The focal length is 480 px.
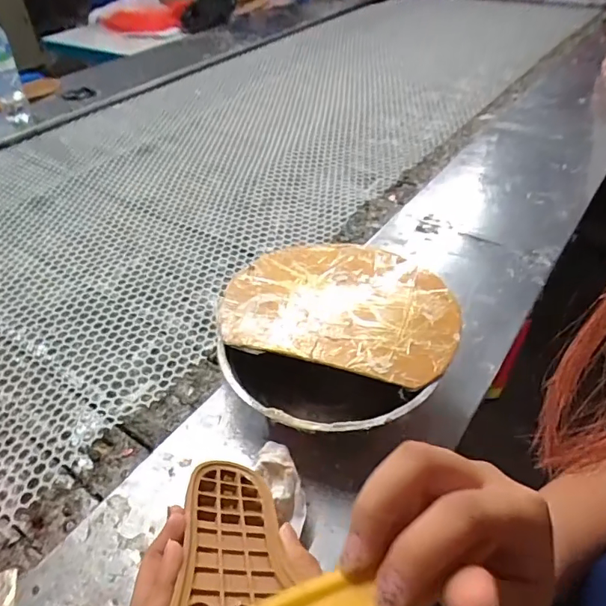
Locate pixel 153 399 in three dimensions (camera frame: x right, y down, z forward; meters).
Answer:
(-0.168, 0.109, 0.532)

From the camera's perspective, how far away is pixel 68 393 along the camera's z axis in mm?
531

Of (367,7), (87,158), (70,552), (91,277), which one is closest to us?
(70,552)

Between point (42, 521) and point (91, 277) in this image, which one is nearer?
point (42, 521)

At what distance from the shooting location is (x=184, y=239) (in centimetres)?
76.9

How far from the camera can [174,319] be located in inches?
24.63

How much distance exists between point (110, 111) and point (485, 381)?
1.051m

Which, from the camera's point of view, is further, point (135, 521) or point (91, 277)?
point (91, 277)

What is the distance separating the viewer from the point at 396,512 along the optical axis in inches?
7.20

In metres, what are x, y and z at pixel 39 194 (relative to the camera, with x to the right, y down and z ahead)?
(-0.480, -0.197, 0.862)

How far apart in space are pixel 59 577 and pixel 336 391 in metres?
0.284

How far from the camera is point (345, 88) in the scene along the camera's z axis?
1365 mm

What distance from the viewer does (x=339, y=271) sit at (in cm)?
55.1

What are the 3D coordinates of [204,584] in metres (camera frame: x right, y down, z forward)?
(-0.048, 0.138, 0.228)

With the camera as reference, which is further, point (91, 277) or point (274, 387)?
point (91, 277)

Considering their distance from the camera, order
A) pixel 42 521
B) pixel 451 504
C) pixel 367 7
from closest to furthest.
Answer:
pixel 451 504 → pixel 42 521 → pixel 367 7

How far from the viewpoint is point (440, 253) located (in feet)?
2.289

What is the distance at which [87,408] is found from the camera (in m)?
0.510

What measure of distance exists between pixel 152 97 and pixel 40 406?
939mm

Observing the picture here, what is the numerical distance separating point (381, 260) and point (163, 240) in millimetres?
373

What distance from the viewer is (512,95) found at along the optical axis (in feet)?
3.983

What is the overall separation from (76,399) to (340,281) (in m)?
0.322

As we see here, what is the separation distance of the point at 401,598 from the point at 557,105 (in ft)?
3.951
